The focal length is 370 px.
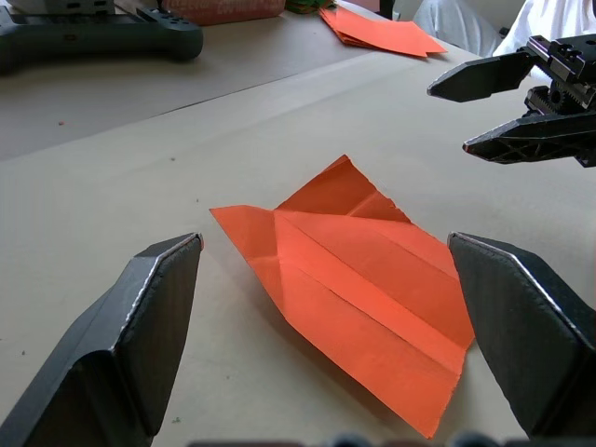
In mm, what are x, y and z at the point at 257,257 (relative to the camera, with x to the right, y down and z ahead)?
(-24, 21, 215)

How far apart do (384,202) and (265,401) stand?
16.1cm

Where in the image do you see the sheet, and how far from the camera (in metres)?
(358, 278), 0.222 metres

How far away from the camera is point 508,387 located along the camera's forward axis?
7.4cm

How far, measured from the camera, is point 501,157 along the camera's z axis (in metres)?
0.214

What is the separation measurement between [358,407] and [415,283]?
8.5 centimetres

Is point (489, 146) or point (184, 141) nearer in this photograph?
point (489, 146)

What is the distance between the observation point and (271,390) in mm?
169

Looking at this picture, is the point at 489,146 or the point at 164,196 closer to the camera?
the point at 489,146

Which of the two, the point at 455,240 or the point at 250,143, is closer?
the point at 455,240

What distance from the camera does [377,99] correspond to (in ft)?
1.345

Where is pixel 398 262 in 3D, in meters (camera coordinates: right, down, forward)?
(0.063, 0.025, 0.232)

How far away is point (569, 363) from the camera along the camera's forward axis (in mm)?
59

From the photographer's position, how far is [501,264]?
78 mm

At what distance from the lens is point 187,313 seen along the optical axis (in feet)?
0.300

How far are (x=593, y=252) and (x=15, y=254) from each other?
376 mm

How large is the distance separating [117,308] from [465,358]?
0.185 meters

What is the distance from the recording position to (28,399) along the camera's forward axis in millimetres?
55
